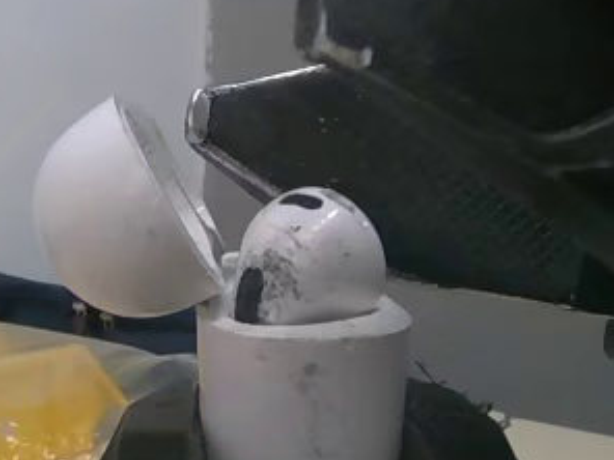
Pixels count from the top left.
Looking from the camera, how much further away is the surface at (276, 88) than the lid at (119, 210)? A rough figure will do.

approx. 3 cm

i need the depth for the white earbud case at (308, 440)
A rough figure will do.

approx. 7 cm

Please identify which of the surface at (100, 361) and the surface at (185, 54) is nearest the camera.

the surface at (100, 361)

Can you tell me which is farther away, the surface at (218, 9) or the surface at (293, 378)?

the surface at (218, 9)

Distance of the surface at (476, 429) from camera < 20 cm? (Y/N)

Y

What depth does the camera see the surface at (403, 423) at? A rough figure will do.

approx. 8 cm

